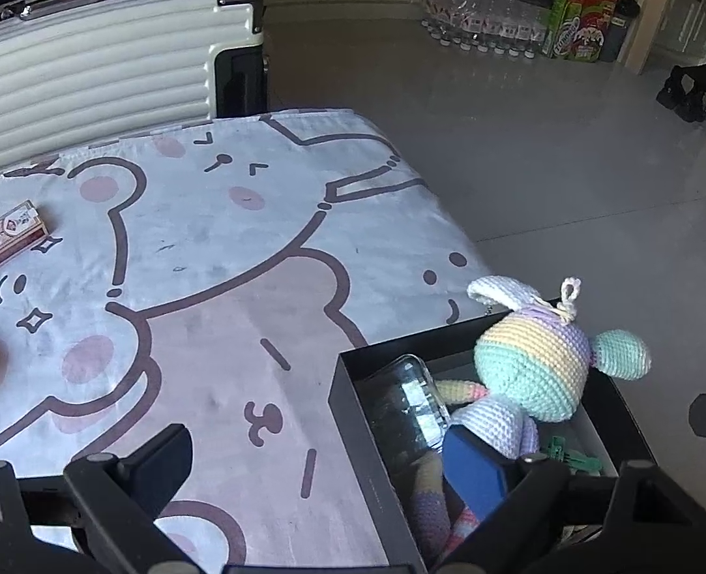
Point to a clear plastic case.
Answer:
(410, 405)

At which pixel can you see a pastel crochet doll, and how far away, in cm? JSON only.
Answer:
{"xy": [534, 366], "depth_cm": 31.1}

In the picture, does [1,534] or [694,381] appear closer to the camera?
[1,534]

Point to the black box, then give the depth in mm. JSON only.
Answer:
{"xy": [351, 398], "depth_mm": 301}

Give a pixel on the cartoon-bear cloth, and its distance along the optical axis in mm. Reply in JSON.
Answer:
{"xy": [201, 261], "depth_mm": 437}

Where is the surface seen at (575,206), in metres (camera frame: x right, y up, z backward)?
(0.437, 0.162, -0.878)

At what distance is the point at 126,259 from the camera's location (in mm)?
429

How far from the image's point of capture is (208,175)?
1.710ft

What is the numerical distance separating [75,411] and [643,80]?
2.056 metres

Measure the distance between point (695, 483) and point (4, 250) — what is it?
92.0 centimetres

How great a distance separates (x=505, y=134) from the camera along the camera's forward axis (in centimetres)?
102.0

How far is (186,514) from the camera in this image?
291 millimetres

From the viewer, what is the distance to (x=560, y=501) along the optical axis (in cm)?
8.3

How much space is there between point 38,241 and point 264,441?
327 millimetres

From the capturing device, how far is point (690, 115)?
137.6 centimetres

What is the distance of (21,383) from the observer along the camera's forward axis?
331mm

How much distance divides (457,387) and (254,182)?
1.047 ft

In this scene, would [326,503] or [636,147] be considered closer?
[326,503]

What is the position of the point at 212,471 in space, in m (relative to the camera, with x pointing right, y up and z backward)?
(-0.098, -0.128, -0.314)

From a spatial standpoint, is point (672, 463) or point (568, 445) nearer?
point (568, 445)

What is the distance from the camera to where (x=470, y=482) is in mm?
119

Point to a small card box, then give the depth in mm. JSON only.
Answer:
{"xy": [6, 235], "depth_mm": 414}

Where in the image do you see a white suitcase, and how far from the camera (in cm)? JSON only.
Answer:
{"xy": [77, 66], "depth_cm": 45.4}
